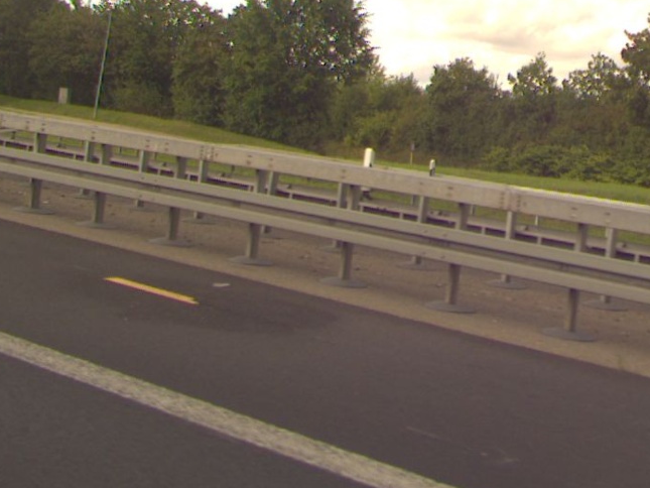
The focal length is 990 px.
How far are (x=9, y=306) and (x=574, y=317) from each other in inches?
205

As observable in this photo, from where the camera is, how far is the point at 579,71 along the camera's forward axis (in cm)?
7118

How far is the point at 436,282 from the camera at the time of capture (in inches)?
449

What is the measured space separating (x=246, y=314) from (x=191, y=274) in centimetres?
185

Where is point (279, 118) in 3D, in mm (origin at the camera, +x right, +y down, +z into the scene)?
(-2711, -7691, 64768)

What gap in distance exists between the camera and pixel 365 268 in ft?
39.5

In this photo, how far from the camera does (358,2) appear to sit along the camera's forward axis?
65915mm

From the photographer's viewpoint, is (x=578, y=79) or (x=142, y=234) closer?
(x=142, y=234)

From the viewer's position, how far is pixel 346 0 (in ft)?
210

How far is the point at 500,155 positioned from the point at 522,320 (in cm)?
6504

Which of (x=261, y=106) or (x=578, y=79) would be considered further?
(x=578, y=79)

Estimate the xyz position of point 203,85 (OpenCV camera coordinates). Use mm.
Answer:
(-7953, -10373, 69357)

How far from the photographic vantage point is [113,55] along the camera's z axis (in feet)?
273

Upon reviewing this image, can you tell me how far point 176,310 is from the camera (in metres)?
8.21

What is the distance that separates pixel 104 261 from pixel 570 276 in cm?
459

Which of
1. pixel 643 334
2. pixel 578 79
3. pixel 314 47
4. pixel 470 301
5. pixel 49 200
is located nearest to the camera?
pixel 643 334

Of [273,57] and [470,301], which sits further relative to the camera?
[273,57]

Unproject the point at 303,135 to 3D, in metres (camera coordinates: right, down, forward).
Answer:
(-1.18, -6.58, 63.72)

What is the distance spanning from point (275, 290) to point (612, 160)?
2332 inches

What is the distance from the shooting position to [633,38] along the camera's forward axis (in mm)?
38089

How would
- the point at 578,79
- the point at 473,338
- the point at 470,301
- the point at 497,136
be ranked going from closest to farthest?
the point at 473,338 < the point at 470,301 < the point at 578,79 < the point at 497,136

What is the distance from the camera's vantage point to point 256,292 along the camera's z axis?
30.5ft

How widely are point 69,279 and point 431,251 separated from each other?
10.2ft
